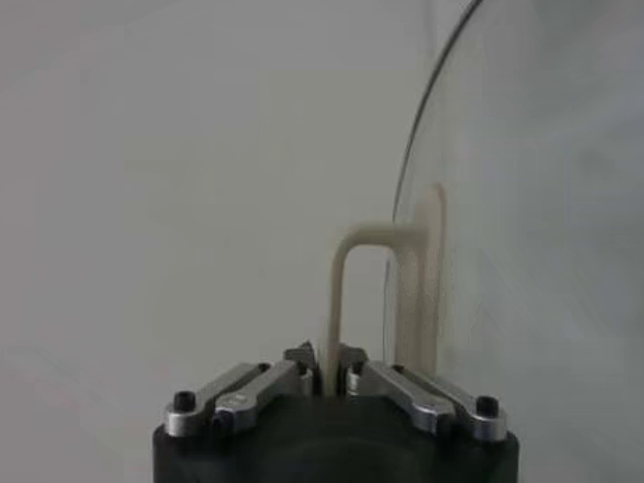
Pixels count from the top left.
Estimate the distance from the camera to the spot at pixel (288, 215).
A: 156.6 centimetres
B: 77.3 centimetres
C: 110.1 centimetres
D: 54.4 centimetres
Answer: D
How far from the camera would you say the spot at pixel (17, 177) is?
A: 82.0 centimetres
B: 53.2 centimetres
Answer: B
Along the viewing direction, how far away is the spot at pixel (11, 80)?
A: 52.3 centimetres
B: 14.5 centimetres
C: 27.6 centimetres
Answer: A
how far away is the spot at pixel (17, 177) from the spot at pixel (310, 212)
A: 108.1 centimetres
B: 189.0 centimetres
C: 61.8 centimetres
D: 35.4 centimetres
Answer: D
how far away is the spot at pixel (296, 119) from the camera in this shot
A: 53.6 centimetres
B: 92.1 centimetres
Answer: A
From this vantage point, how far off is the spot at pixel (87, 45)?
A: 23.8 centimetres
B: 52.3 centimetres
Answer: B
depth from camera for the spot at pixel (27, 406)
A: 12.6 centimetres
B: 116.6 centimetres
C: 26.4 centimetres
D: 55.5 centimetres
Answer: D
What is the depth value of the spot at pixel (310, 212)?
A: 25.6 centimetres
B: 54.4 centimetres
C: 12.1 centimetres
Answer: B
